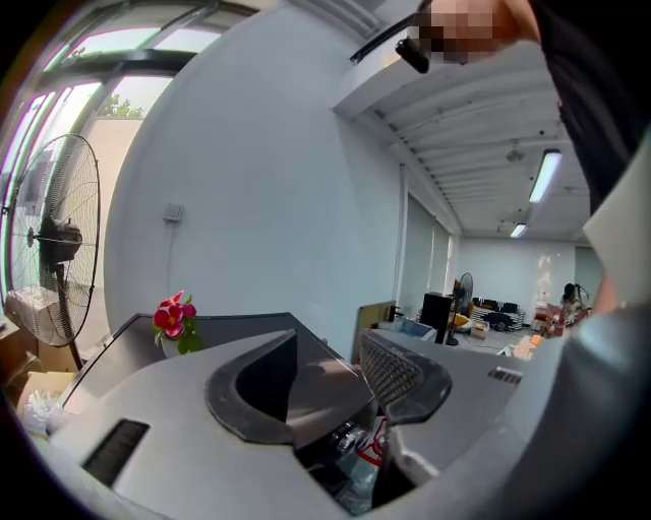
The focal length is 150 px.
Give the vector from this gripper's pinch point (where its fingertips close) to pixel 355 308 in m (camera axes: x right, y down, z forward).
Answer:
(0.232, 0.389, 1.194)

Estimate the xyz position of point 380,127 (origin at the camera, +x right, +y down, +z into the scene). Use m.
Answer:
(0.532, -1.329, 1.227)

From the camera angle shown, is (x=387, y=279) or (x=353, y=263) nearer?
(x=353, y=263)

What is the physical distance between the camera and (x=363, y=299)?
1.363m

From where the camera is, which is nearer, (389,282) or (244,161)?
(244,161)

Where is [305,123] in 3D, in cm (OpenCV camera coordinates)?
(-16.1, -96.5, 87.8)

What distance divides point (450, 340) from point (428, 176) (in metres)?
3.080

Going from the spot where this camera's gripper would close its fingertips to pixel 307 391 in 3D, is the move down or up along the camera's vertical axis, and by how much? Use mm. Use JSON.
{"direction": "down", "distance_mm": 198}

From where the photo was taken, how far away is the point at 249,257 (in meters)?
0.776

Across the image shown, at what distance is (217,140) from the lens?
593mm

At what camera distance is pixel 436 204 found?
2499 mm

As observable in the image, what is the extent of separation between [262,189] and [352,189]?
0.716m

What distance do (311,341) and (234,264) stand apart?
22.84 inches

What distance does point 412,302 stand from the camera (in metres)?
2.446

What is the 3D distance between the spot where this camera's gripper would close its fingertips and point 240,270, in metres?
0.798

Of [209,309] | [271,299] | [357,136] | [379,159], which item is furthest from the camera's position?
[379,159]

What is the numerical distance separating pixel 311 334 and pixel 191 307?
0.352 meters

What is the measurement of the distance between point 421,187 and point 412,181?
0.236 metres

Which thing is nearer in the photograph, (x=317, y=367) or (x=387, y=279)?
(x=317, y=367)

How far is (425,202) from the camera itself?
8.128ft

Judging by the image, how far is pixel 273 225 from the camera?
33.04 inches

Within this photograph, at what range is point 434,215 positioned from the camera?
285.6 centimetres

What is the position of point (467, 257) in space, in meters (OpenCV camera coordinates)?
(4.393, -0.025, 3.869)

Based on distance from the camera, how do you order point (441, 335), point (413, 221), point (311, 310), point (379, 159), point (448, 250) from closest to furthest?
point (311, 310)
point (379, 159)
point (441, 335)
point (413, 221)
point (448, 250)

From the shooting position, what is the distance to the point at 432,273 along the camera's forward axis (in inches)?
119.52

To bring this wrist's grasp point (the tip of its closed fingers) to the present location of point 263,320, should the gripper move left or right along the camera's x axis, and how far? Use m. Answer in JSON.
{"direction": "left", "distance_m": 0.250}

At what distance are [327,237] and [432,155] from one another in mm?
1949
